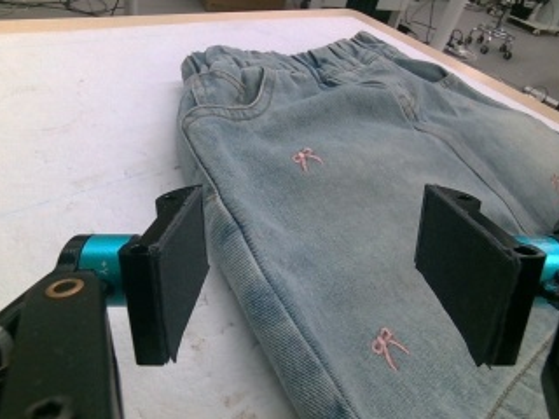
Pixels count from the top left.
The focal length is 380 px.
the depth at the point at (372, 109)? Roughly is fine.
11 in.
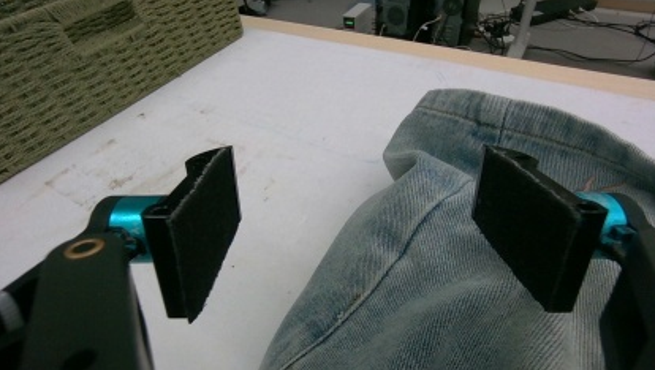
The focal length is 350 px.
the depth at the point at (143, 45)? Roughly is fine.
16 in.
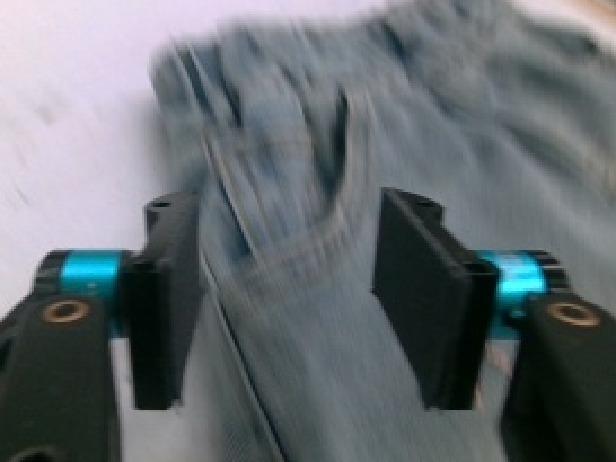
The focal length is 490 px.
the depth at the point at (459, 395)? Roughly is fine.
3 in.
